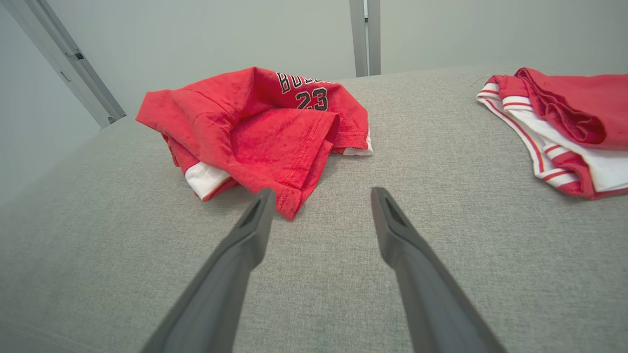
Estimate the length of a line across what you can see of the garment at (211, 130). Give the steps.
Real span ≈ 19.6 cm
Endpoints: (137, 116), (328, 154)
Span in the image = √((328 − 137)² + (154 − 116)²) = 195 px
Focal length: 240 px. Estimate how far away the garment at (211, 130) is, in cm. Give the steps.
Depth = focal length × real span / span in the image = 240 × 19.6 / 195 = 24.1 cm
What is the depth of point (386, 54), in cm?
68.9
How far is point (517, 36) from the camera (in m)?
0.592
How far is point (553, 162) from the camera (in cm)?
19.8
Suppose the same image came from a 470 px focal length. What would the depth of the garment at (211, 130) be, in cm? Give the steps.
Depth = focal length × real span / span in the image = 470 × 19.6 / 195 = 47.2 cm
